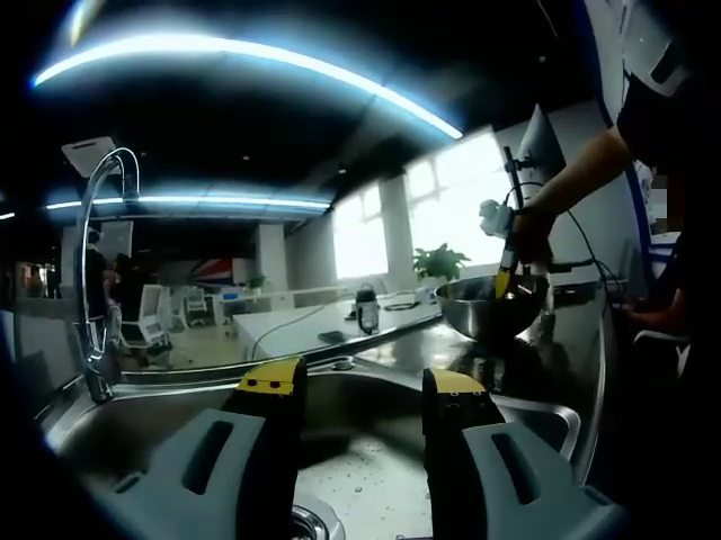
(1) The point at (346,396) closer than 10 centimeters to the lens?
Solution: no
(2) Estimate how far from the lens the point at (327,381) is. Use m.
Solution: 0.330 meters
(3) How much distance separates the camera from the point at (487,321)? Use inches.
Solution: 13.0 inches
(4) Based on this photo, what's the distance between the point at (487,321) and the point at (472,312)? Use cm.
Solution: 2.8 centimeters
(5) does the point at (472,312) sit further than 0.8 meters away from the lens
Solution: no
